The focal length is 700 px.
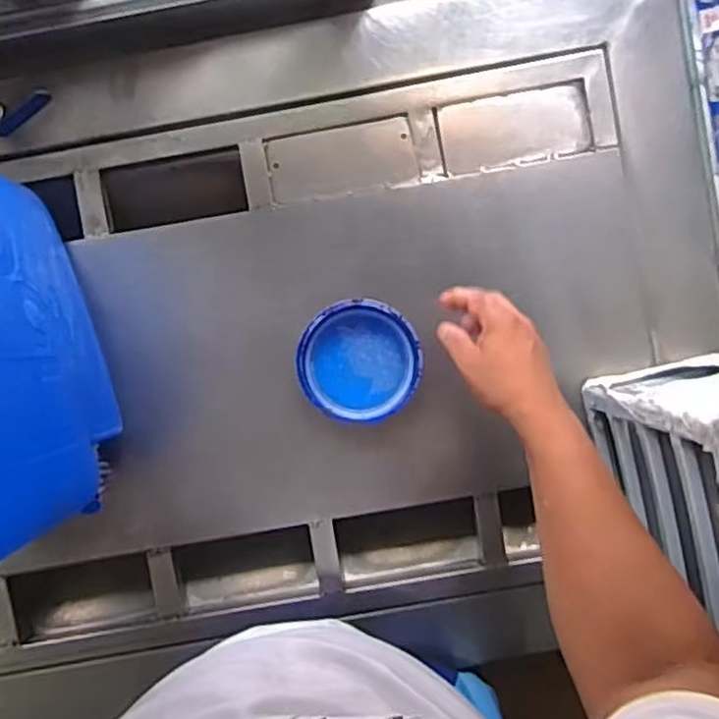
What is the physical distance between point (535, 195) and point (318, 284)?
24.8 cm

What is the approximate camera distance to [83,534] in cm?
74.7

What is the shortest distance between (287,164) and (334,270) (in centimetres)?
12.1

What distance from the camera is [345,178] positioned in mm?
737

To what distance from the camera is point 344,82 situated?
73.1 cm

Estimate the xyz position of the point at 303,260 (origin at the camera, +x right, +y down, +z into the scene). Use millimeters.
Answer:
(-60, -104, 741)

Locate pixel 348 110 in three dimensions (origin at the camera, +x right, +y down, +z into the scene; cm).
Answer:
(-1.2, -26.1, 73.5)

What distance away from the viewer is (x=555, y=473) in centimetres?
52.1

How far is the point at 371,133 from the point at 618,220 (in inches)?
10.90

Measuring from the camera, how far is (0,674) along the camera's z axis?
0.78 m

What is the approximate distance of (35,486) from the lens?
1.639 feet

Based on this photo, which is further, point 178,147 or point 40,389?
point 178,147

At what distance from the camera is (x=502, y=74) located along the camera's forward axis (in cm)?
73.3

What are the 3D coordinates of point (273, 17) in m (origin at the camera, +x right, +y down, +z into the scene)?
(-0.088, -0.349, 0.716)

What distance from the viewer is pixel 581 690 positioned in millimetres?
463

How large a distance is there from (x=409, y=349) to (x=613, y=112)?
1.080 ft

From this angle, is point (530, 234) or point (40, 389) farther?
point (530, 234)

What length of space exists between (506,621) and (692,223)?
47.5cm

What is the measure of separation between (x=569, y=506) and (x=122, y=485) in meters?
0.48

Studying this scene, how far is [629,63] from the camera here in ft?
2.40
